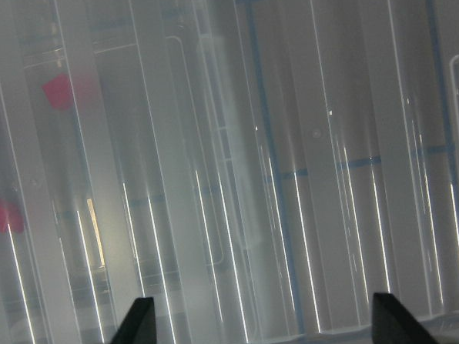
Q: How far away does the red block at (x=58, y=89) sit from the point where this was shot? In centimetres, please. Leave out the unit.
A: 47
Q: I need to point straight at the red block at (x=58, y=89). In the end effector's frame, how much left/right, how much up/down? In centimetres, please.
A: left: 25, up: 13
